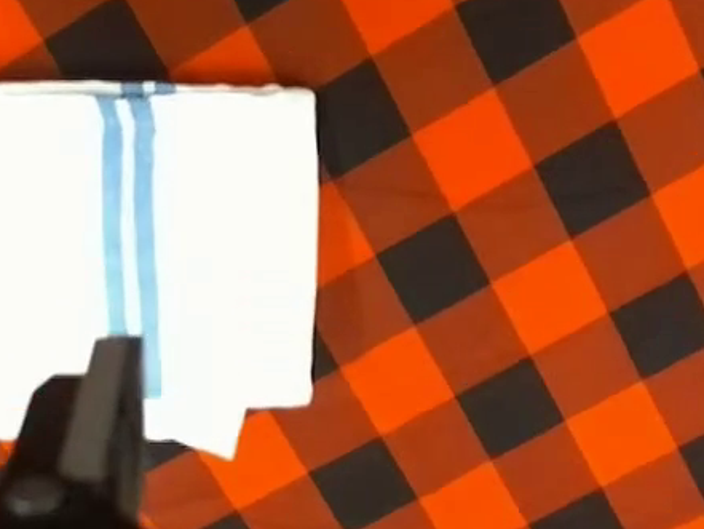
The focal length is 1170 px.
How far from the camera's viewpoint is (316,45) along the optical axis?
1.664ft

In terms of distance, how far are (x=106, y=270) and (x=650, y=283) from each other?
0.250 m

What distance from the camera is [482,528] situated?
596 millimetres

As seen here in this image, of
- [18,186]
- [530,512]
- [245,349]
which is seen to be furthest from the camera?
[530,512]

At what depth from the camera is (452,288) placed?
55.1cm

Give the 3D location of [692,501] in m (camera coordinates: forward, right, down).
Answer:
(0.601, 0.166, 0.117)

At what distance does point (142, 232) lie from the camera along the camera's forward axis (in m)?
0.515

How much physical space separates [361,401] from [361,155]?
0.122 meters

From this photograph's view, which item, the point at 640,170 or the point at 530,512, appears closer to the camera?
the point at 640,170

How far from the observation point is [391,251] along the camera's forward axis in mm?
542

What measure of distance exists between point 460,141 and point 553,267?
0.075 metres

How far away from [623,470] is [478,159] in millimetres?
177

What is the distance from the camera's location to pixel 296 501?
58.3 centimetres

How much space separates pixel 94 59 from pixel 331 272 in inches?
5.68

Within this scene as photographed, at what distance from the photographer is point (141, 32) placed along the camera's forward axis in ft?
1.638

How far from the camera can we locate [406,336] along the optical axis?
55.7 cm

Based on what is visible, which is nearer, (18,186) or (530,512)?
(18,186)

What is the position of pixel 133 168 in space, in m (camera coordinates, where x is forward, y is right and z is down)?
(0.502, -0.095, -0.042)

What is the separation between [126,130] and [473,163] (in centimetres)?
15.5

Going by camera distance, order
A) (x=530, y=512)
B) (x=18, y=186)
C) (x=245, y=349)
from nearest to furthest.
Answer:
(x=18, y=186) < (x=245, y=349) < (x=530, y=512)

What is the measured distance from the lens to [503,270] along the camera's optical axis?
1.804ft

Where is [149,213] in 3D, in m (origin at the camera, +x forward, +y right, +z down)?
(0.513, -0.090, -0.023)

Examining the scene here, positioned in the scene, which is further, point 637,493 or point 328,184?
point 637,493
